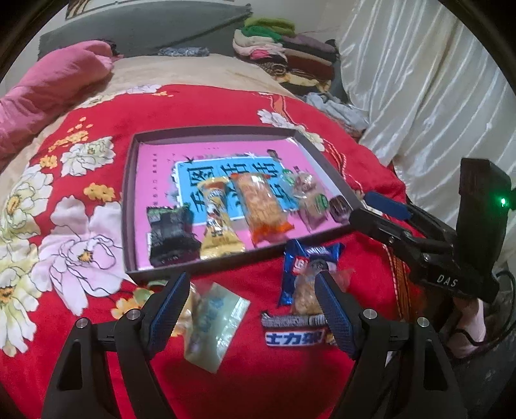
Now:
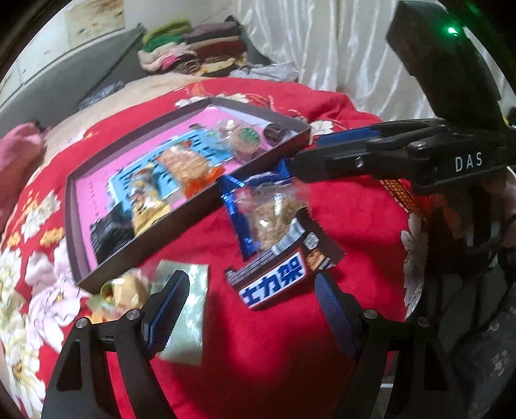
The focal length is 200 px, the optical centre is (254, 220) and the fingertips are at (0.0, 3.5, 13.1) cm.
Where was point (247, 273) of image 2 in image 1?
[281, 325]
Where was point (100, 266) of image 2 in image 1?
[158, 267]
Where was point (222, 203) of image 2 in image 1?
[280, 256]
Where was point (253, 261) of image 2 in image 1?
[288, 316]
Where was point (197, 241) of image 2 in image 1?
[248, 280]
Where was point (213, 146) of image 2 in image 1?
[284, 188]
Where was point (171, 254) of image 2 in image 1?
[224, 281]
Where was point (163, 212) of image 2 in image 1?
[235, 248]
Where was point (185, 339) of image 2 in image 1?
[210, 352]
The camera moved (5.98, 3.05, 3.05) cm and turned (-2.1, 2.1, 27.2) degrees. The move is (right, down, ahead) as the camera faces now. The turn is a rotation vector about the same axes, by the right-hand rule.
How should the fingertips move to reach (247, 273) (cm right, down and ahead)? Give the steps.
Same point in image 1: (281, 325)
Lens distortion: too large to triangulate
Estimated depth ≈ 12.9 cm
Right of the camera = (x - centre x) * depth / focal length = (247 - 254) * 12.9 / 200 = -0.5 cm
Down from the camera = (y - centre y) * depth / focal length = (273 - 220) * 12.9 / 200 = 3.4 cm
Offset = (right, down, depth) - fingertips = (-0.5, 3.4, 12.9) - (0.0, 3.5, 13.1) = (-0.5, -0.1, -0.2) cm
Between the fingers? yes
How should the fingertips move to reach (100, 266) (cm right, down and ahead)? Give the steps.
Same point in image 1: (158, 267)
Lens distortion: too large to triangulate
Estimated depth ≈ 11.4 cm
Right of the camera ≈ -11.6 cm
Down from the camera ≈ 3.4 cm
Offset = (right, down, depth) - fingertips = (-11.6, 3.4, 11.4) - (0.0, 3.5, 13.1) = (-11.6, -0.1, -1.7) cm
Between the fingers? no
